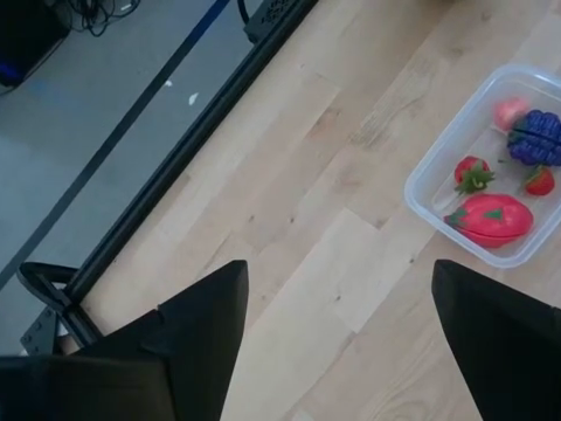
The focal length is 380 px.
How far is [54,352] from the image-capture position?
0.478 meters

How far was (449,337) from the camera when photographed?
0.094 metres

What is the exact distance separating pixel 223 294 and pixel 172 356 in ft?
0.079

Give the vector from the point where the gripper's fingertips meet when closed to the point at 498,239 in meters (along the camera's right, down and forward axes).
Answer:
(0.170, 0.005, 0.204)

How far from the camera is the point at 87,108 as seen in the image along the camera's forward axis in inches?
75.55

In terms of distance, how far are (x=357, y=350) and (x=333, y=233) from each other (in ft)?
0.401

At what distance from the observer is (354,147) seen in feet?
1.400

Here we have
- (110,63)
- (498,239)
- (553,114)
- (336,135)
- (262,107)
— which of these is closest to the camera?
(498,239)

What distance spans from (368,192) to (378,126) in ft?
0.256

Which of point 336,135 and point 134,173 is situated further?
point 134,173

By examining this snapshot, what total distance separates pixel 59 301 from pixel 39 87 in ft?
6.738

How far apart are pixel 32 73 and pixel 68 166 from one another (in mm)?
723

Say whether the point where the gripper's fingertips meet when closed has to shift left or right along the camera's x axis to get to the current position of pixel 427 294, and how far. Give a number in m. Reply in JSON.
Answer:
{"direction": "right", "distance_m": 0.125}

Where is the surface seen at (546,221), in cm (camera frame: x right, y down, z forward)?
(22.9, 1.0, 30.7)

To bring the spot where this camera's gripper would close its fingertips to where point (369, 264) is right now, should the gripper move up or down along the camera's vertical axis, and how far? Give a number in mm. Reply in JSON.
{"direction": "down", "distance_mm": 36}

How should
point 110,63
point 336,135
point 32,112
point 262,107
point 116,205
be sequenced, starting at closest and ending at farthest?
point 336,135 → point 262,107 → point 116,205 → point 110,63 → point 32,112

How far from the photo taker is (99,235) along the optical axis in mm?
1665

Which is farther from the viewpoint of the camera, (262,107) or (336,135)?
(262,107)

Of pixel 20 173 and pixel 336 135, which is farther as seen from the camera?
pixel 20 173

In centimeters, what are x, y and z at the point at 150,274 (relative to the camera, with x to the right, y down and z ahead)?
(-16.1, 7.9, 48.3)

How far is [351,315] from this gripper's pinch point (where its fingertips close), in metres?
0.291

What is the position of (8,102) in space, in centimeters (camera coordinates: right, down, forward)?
(-147.2, -58.8, 216.5)

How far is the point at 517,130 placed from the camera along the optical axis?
0.340 meters

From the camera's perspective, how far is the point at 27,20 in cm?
203.8

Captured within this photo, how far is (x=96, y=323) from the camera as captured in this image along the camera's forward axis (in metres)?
0.493

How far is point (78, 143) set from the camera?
187.3 centimetres

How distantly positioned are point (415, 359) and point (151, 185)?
1.233ft
